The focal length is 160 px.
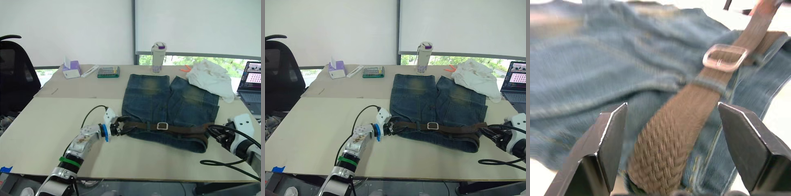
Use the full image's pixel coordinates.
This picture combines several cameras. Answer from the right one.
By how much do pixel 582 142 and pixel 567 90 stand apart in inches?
4.01

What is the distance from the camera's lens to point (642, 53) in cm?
21.7

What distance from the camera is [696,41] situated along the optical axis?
26.5 centimetres

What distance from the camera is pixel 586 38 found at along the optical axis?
0.769 ft

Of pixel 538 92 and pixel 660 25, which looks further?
pixel 660 25

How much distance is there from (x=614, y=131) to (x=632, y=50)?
0.550 feet

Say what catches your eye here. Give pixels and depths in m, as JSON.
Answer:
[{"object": "braided belt", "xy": [681, 135], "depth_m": 0.105}]

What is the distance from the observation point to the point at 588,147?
0.204ft

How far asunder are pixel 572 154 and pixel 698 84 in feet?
0.401

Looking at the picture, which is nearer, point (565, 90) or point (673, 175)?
point (673, 175)

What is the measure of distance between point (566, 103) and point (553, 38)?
14.1cm

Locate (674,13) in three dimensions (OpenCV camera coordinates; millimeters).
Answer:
(32, -200, 381)

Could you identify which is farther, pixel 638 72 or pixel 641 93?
pixel 638 72

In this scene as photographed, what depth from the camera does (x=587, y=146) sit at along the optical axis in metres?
0.063

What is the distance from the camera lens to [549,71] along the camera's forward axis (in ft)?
0.551

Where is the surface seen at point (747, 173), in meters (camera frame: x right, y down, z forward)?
(0.039, 0.034, 0.072)

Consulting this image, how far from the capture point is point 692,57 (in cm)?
22.0

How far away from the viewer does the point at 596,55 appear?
8.01 inches
